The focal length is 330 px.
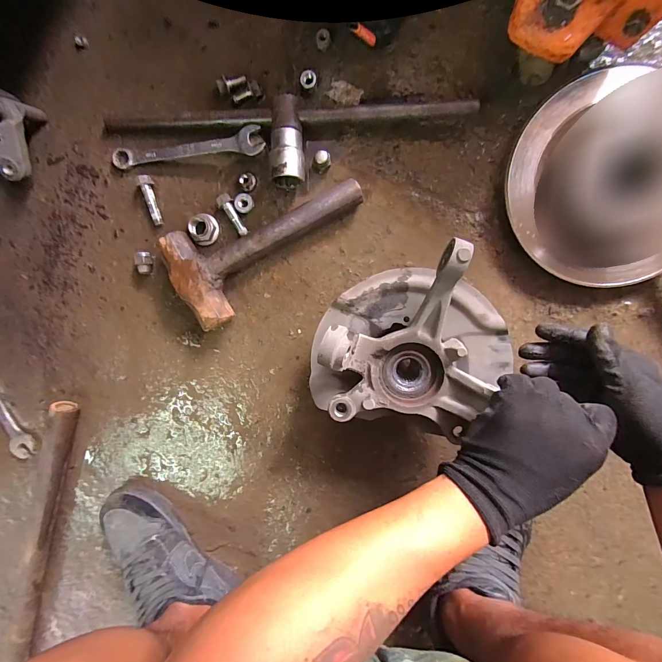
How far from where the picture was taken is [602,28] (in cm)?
34.2

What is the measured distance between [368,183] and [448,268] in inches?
7.59

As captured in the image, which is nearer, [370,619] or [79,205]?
[370,619]

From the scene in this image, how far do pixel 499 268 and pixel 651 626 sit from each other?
1.763 ft

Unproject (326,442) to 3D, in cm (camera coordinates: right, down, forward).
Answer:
(-0.7, 15.8, 46.6)

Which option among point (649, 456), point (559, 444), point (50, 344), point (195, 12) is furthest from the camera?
point (50, 344)

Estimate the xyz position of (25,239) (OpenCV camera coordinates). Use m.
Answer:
(-0.424, -0.127, 0.454)

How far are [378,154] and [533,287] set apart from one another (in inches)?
10.34

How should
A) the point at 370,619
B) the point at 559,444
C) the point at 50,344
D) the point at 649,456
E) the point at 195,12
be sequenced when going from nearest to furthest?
the point at 370,619, the point at 559,444, the point at 649,456, the point at 195,12, the point at 50,344

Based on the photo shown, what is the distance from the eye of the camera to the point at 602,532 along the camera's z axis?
45.6 cm

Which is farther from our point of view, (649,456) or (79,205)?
(79,205)

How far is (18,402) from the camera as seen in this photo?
487 millimetres

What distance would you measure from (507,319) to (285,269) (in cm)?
30.4

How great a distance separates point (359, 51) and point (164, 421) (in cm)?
55.7

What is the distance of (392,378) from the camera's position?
354mm

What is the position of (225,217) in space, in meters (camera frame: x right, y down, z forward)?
(-0.140, -0.151, 0.434)

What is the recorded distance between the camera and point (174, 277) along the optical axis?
16.02 inches

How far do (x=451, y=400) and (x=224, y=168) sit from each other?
0.400m

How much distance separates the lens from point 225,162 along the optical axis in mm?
429

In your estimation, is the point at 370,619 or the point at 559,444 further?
the point at 559,444

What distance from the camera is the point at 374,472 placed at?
466 mm

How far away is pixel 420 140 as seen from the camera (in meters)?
0.409

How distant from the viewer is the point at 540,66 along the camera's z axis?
1.154 feet
